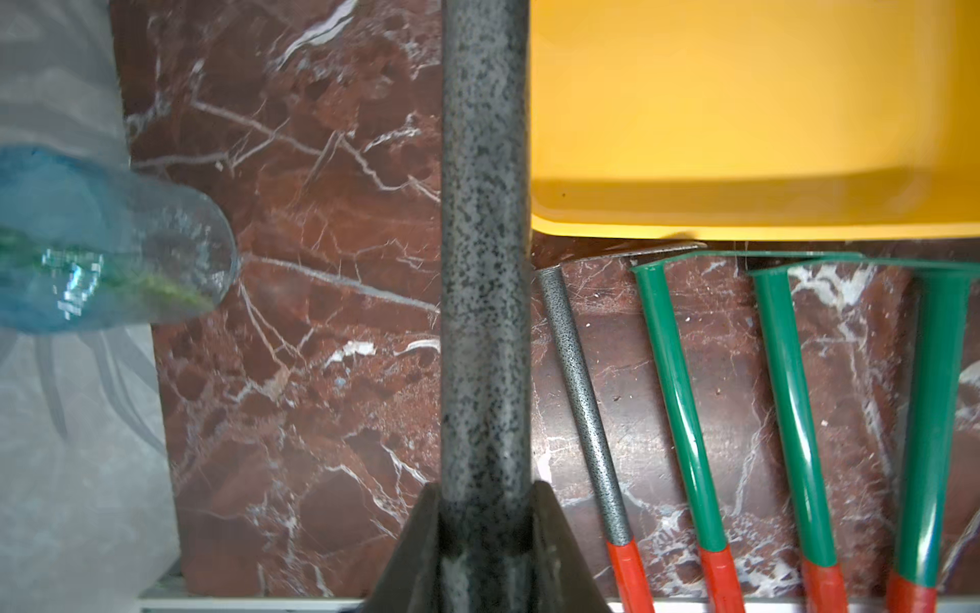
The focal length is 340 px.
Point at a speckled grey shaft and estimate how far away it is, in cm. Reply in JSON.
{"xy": [593, 441], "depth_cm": 29.8}
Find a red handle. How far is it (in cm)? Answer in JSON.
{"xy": [624, 554], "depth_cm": 29.4}
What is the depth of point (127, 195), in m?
0.252
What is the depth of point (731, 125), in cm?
28.3
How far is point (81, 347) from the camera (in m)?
0.335
